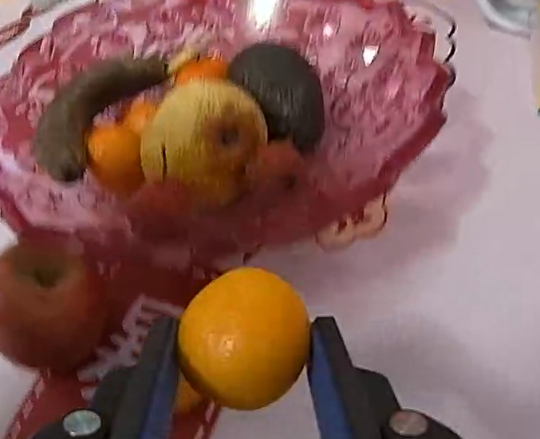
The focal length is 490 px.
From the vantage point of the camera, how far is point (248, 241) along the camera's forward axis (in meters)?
0.185

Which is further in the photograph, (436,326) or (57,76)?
(57,76)

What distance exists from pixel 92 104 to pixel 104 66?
3.7cm

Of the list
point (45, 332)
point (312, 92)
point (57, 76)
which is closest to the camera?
point (45, 332)

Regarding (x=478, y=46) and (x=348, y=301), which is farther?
(x=478, y=46)

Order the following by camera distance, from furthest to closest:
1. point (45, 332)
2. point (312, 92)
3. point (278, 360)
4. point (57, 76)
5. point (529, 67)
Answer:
point (529, 67)
point (57, 76)
point (312, 92)
point (45, 332)
point (278, 360)

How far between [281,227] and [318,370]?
0.086 meters

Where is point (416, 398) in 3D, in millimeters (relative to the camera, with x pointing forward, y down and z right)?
(206, 82, 68)

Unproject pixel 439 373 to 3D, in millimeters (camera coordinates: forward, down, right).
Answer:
(211, 72, 80)

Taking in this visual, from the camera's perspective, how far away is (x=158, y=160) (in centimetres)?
22.9

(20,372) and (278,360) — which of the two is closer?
(278,360)

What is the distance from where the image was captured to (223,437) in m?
0.203

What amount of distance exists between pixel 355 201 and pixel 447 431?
123mm

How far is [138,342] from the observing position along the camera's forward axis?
23.6cm

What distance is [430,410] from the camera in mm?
201

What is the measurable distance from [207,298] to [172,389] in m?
0.023

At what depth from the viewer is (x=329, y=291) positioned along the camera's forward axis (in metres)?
0.246

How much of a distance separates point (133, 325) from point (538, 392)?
20.6cm

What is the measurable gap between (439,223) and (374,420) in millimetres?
202

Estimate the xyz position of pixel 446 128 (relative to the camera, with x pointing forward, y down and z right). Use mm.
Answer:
(313, -61, 121)

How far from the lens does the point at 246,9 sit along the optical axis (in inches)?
13.83

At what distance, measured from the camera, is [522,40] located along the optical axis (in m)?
0.378

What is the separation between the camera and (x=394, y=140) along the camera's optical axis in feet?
0.745
